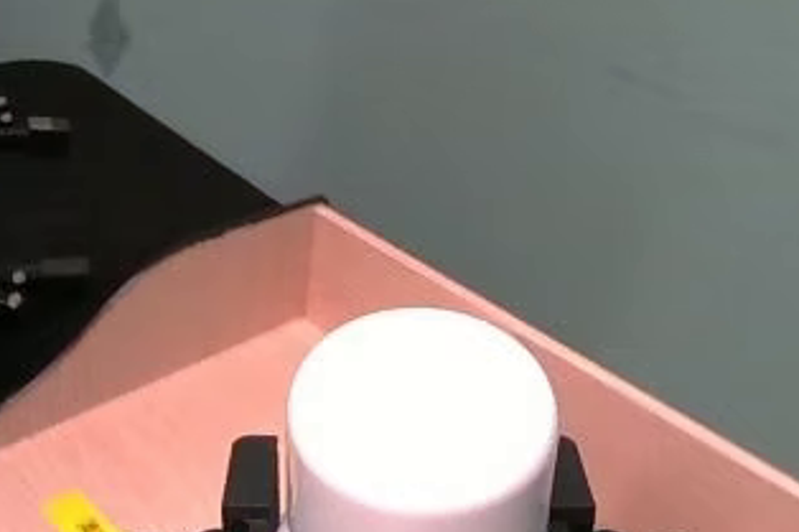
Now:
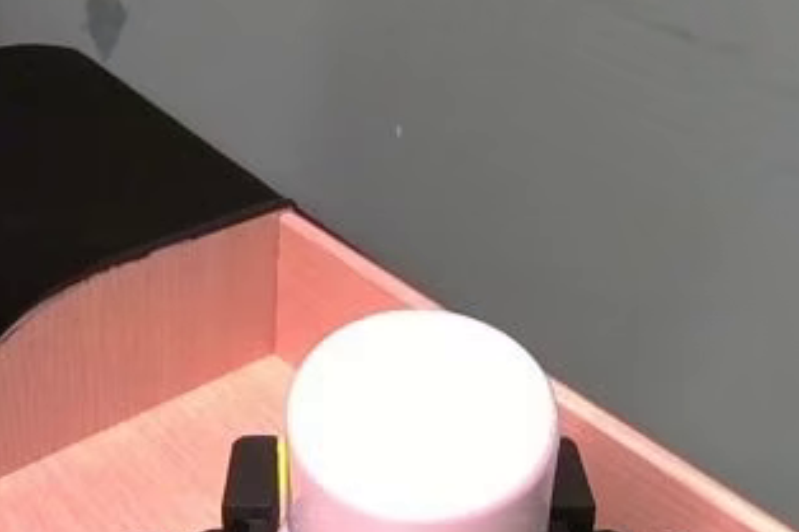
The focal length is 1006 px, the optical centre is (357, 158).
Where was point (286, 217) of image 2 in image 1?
[319, 209]
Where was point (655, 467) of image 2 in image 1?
[600, 380]
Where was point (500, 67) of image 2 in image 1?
[473, 95]
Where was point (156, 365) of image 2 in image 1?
[221, 321]
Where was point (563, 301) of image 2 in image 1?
[522, 288]
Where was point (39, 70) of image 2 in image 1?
[48, 85]
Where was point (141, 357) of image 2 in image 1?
[211, 314]
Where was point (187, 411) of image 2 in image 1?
[242, 358]
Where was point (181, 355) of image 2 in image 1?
[239, 314]
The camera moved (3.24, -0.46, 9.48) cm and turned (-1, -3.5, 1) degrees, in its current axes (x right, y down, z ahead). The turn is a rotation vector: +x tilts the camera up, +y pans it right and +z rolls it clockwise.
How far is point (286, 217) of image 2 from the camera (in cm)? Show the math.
In image 1: (319, 209)
Lens distortion: small
With the camera's turn undone = (319, 209) rotated by (1, 3.5, -1) degrees = (381, 192)
Parallax in x = 381 - 286 = 95 px
Pixels from centre = 381 - 357 = 24 px
Depth = (focal length · move right - pixels from centre · move ahead) / parallax = (1006 · 3.24 - 24 · 9.48) / 95 = (3259.44 - 227.52) / 95 = 3031.92 / 95 = 31.9 cm
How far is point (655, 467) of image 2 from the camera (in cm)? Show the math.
In image 1: (600, 380)
Lens distortion: small
With the camera's turn undone = (600, 380) rotated by (1, 3.5, -1) degrees = (669, 360)
Parallax in y = 360 - 467 = -107 px
Pixels from centre = 360 - 158 = 202 px
Depth = (focal length · move down - pixels from centre · move ahead) / parallax = (1006 · (-0.46) - 202 · 9.48) / (-107) = (-462.76 - 1914.96) / (-107) = -2377.72 / (-107) = 22.2 cm
